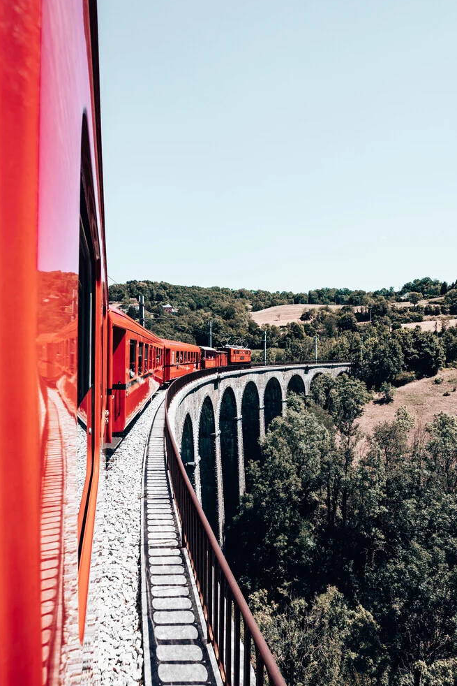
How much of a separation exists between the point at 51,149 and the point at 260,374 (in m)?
34.0

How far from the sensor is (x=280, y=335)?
7823 cm

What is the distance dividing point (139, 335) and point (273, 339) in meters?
66.9

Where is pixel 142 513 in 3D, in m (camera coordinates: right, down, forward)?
(-1.24, 2.45, 6.35)

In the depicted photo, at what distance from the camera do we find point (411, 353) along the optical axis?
53204mm

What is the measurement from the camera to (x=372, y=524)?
26.6 metres

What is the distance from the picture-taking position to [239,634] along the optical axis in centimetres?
299

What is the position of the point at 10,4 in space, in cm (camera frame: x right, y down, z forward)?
(-30, -47, 62)

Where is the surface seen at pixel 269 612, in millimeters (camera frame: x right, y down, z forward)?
(2006, 13136, 21427)

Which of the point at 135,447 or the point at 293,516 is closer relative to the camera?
the point at 135,447

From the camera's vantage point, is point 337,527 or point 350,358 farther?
point 350,358

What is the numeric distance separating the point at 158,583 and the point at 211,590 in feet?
2.91

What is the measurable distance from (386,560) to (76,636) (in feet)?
86.9

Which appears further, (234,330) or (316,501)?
(234,330)

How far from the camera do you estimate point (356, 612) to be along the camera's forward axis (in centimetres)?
2037

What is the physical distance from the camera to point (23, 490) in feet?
2.15

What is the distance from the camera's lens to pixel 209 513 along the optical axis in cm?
2611

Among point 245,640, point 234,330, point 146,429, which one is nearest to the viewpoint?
point 245,640

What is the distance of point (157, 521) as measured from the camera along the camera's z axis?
20.0 ft

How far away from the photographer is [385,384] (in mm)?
49638

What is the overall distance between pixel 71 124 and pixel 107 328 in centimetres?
504

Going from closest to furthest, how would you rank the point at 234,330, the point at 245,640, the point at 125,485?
the point at 245,640 < the point at 125,485 < the point at 234,330

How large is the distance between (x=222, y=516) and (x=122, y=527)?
21.5m
